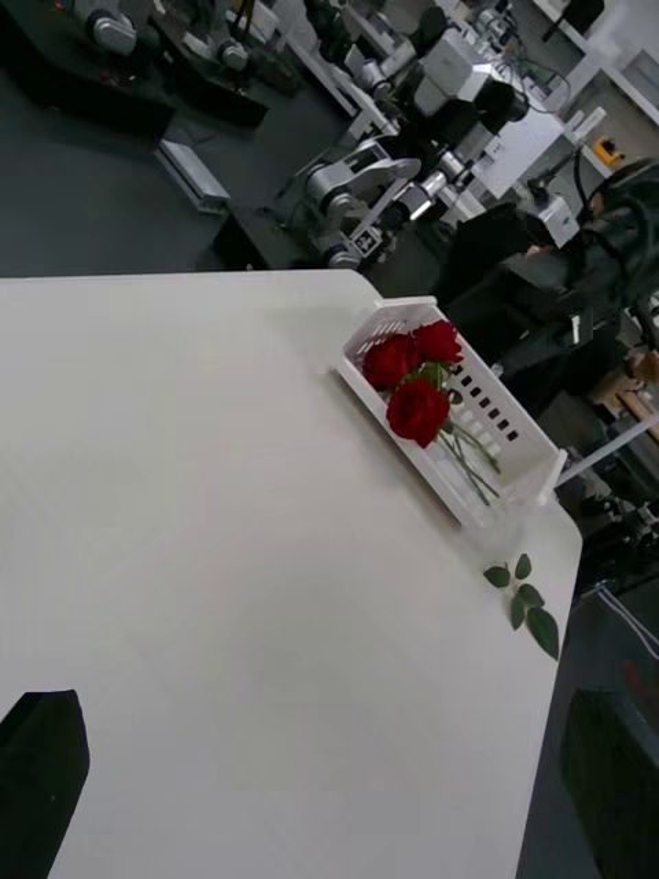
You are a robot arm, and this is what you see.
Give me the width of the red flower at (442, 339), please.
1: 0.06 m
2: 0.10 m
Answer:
1
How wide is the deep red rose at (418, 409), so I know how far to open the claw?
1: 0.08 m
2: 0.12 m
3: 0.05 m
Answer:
1
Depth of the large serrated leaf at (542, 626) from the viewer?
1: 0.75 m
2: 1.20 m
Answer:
1
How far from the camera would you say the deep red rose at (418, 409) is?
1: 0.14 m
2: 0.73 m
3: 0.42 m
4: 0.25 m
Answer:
2
